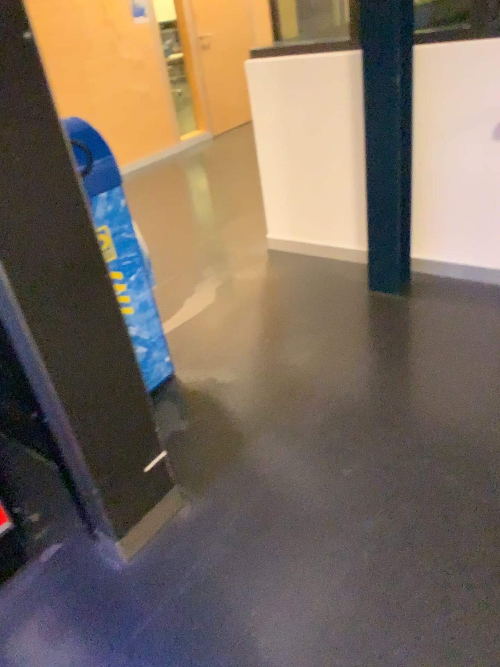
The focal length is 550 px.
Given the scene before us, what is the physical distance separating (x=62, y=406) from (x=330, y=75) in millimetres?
2124

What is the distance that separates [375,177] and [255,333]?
0.89 metres

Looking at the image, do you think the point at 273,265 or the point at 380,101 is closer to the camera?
the point at 380,101

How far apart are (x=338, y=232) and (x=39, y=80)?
220 cm

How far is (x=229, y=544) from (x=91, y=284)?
86 cm

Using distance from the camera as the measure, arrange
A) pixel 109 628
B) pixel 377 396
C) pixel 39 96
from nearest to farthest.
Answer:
pixel 39 96
pixel 109 628
pixel 377 396

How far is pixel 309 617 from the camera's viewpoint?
1.38 meters

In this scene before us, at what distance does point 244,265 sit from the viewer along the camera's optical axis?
3.25 meters

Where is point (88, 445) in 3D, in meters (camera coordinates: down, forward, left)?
(0.30, 1.41, 0.41)

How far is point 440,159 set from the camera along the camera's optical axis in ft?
8.32

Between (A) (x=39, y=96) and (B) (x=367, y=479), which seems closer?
(A) (x=39, y=96)

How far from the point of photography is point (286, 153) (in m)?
3.03

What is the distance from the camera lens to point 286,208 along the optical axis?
10.6 ft

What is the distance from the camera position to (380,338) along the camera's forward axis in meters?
2.39

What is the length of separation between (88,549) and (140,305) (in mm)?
913

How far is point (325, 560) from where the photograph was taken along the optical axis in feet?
4.98

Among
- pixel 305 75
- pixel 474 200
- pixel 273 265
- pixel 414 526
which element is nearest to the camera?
pixel 414 526

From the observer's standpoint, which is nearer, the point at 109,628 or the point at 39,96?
the point at 39,96

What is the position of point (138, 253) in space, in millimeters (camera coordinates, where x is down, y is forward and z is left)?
(-284, 2129, 428)

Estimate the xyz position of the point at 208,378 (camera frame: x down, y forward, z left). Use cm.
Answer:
(22, 234, 17)

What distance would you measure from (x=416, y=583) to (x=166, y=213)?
3.43m

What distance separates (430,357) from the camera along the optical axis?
2215 mm

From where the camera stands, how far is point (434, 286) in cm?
270
